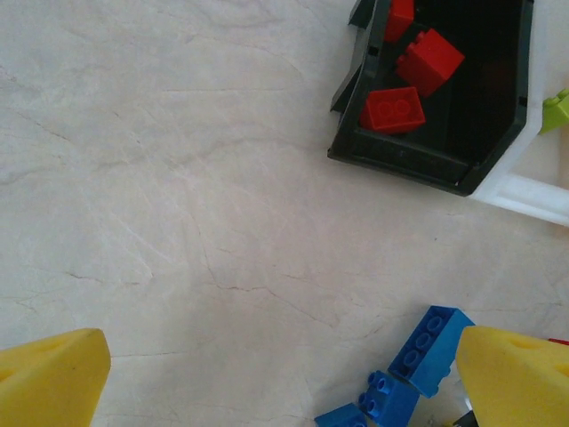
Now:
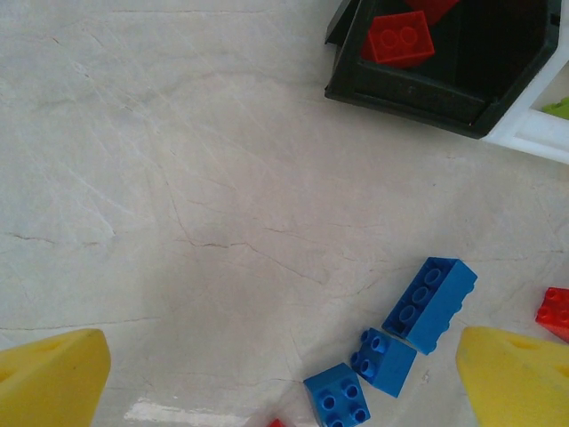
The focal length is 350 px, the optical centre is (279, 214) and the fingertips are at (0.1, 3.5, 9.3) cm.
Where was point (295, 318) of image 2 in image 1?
[308, 359]
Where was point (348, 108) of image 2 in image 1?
[357, 169]
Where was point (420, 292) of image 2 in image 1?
[423, 338]
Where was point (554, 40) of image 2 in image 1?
[522, 118]
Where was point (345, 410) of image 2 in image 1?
out of view
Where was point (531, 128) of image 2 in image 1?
[512, 189]
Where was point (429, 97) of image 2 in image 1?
[418, 160]
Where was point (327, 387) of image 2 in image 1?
[336, 424]
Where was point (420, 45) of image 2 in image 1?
[413, 115]
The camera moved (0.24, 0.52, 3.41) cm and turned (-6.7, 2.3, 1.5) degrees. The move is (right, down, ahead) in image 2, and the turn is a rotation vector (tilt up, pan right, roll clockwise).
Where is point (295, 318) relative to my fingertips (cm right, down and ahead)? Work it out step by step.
Match in image 1: (308, 359)
Lens distortion: small
Without the rotation = (308, 359) rotated by (6.7, -2.3, -1.5) degrees = (296, 312)
Parallax in y = 312 − 318 = -6 px, too small to triangulate
Depth ≈ 23.5 cm
Right of the camera = (x − centre x) × depth / focal length = (295 − 279) × 23.5 / 350 = 1.1 cm
Down from the camera = (y − centre y) × depth / focal length = (318 − 214) × 23.5 / 350 = 7.0 cm
Offset = (right, down, depth) − fingertips = (1.1, 7.0, 23.5) − (0.1, 3.5, 9.3) = (1.0, 3.5, 14.2) cm
Between the fingers? no
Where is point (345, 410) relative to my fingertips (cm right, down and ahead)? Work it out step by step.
Match in image 1: out of view, so can't triangulate
Depth ≈ 21.7 cm
Right of the camera = (x − centre x) × depth / focal length = (345 − 279) × 21.7 / 350 = 4.1 cm
Down from the camera = (y − centre y) × depth / focal length = (410 − 214) × 21.7 / 350 = 12.2 cm
Offset = (right, down, depth) − fingertips = (4.1, 12.2, 21.7) − (0.1, 3.5, 9.3) = (4.0, 8.7, 12.4) cm
Between the fingers? no
